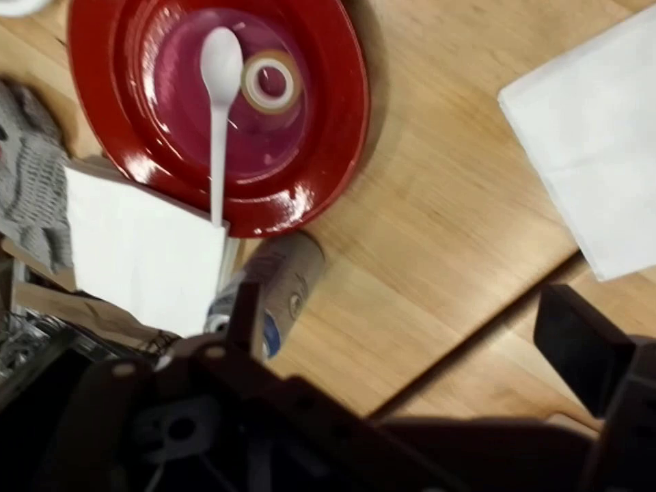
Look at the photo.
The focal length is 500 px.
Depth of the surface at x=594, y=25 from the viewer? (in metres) approx. 0.303 metres
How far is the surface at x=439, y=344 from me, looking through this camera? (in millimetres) approx. 471 millimetres
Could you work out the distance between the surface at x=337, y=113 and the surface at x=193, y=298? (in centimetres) approx. 24.0 centimetres
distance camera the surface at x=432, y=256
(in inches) approx. 16.6 inches
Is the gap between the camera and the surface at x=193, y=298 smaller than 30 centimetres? no
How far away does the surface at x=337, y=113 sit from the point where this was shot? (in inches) approx. 14.2 inches
